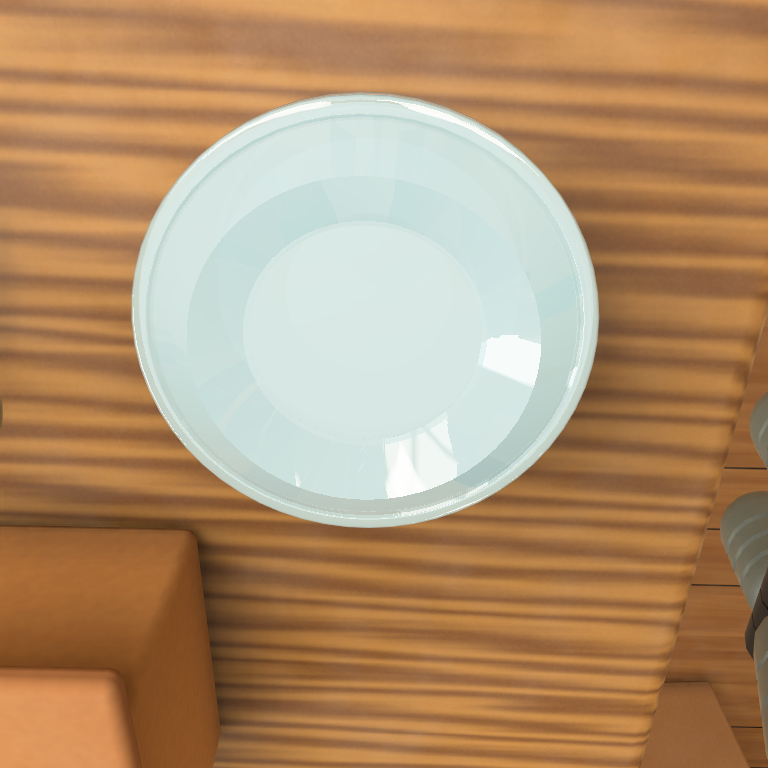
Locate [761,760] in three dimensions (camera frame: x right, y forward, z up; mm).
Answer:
(823, 1582, -821)

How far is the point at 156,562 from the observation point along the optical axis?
1.147ft

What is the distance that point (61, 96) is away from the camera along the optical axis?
0.28 metres

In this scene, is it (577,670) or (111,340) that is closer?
(111,340)

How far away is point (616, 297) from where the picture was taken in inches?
12.47

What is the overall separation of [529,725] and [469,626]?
91mm

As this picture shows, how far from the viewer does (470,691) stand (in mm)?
431

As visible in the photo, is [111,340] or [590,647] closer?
[111,340]

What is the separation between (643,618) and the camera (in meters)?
0.40

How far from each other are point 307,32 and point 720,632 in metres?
1.46

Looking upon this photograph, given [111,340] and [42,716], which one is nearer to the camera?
[42,716]

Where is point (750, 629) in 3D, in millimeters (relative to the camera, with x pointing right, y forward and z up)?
(97, 193, -65)

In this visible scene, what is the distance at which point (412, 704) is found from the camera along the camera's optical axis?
1.431 ft

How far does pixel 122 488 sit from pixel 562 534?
0.23 m

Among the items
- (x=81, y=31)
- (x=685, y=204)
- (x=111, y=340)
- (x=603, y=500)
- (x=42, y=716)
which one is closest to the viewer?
(x=42, y=716)

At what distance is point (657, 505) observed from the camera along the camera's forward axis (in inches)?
14.46

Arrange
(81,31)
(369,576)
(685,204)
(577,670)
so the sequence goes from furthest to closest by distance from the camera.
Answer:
(577,670), (369,576), (685,204), (81,31)

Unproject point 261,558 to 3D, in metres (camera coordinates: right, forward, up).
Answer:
(-0.065, 0.386, -0.093)

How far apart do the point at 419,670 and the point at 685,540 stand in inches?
6.58

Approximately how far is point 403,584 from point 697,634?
124.3cm

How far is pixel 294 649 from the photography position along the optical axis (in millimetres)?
416

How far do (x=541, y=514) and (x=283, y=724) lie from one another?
0.21 m

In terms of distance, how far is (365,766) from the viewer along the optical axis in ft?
1.52
